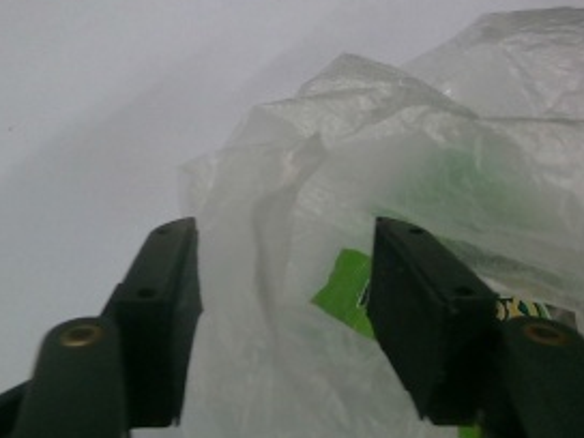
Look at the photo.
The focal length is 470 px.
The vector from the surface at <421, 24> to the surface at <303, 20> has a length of 6.9cm.
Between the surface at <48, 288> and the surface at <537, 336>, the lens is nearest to the surface at <537, 336>.
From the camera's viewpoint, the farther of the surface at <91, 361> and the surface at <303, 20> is the surface at <303, 20>.
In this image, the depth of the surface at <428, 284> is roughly 7.9cm.
